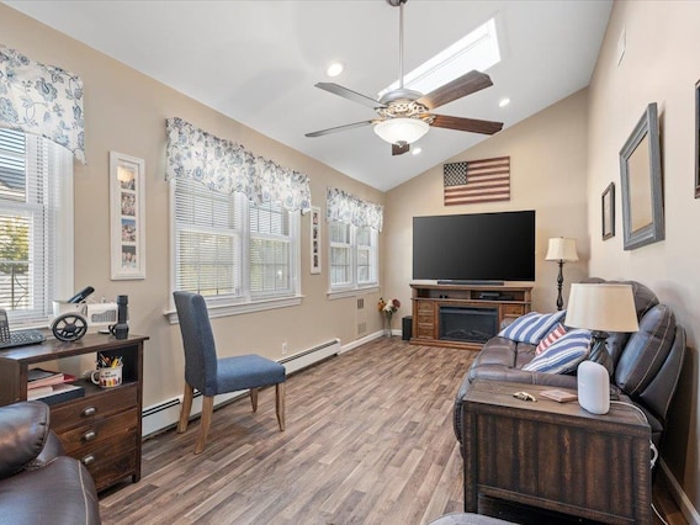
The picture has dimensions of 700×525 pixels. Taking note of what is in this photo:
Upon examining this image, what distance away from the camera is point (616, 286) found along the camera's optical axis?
1.71 m

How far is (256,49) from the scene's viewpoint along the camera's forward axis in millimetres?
2846

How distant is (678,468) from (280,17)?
349 centimetres

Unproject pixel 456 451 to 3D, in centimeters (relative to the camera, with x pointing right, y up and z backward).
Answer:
(70, -124, -259)

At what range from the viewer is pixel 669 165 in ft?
7.07

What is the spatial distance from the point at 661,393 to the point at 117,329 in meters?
2.76

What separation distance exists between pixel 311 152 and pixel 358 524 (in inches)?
148

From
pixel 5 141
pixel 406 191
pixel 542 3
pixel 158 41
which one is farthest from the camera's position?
pixel 406 191

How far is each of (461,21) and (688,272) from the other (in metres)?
2.51

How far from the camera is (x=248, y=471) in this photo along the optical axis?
7.65ft

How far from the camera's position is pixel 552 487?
166 centimetres

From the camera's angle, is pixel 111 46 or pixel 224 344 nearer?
pixel 111 46

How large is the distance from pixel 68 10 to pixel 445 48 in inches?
110

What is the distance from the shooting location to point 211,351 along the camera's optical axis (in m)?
2.55

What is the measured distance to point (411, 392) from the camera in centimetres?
378

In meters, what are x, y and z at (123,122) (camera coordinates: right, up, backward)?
(-1.50, 0.93, -2.63)

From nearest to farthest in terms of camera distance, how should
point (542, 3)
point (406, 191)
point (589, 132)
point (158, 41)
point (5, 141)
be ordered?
point (5, 141)
point (158, 41)
point (542, 3)
point (589, 132)
point (406, 191)

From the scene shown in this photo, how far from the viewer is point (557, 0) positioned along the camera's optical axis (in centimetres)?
334

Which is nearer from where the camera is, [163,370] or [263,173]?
[163,370]

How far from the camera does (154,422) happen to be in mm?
2778

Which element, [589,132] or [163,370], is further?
[589,132]

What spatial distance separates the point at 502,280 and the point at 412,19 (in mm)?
3760

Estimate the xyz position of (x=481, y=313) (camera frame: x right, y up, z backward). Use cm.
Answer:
(190, -74, -571)
